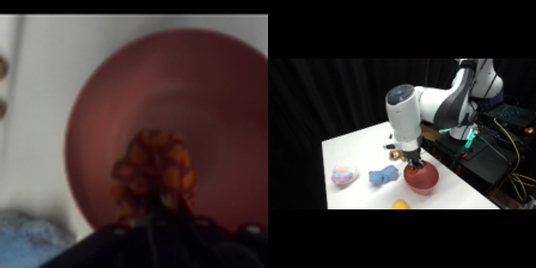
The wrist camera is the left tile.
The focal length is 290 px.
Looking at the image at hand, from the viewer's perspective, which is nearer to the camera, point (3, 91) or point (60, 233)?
point (60, 233)

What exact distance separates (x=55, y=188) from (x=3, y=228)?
0.061 meters

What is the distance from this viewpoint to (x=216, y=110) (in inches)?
10.13

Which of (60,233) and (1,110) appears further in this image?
(1,110)

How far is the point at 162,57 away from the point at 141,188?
123 mm

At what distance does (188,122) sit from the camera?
26.2 centimetres

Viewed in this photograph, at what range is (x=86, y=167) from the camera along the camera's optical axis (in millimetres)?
227

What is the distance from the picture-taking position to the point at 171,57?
9.30 inches

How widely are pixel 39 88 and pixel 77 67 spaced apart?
40 millimetres

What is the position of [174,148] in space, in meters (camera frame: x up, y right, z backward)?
(-0.008, 0.021, -0.149)

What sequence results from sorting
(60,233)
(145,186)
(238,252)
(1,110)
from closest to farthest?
1. (238,252)
2. (145,186)
3. (60,233)
4. (1,110)

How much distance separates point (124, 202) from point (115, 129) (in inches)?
4.41

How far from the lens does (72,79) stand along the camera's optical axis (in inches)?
10.59

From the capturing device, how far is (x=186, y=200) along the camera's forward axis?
0.465 ft

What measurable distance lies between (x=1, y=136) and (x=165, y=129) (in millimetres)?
153

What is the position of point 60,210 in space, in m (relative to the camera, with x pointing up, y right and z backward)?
(-0.073, -0.071, -0.266)

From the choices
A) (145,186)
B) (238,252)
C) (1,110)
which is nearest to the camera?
(238,252)

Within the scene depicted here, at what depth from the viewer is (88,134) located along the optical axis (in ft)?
0.755

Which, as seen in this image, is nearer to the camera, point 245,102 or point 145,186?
point 145,186

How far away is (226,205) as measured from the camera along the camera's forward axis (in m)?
0.245

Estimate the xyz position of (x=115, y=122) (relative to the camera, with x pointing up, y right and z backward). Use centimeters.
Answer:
(1.0, -1.7, -25.5)

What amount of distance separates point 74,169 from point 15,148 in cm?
8.6

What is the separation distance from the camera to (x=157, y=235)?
3.91 inches
